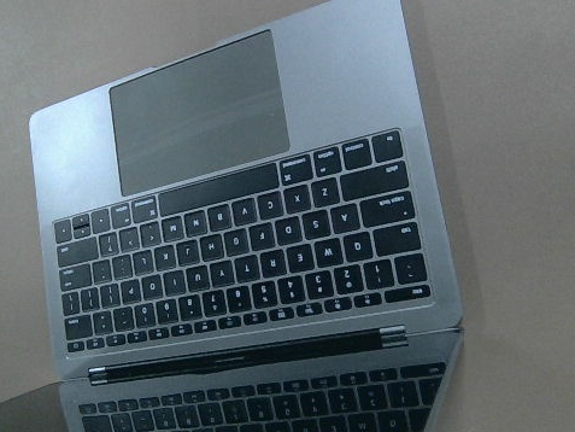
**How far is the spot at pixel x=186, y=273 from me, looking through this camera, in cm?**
38.2 centimeters

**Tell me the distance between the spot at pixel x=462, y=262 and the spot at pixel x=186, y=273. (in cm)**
18.1 centimeters

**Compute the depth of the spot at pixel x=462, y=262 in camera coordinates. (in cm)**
32.1 centimeters

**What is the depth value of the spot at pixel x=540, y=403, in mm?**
300 millimeters

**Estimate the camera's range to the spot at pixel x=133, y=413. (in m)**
0.265 meters

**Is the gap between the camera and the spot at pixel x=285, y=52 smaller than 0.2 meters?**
nope

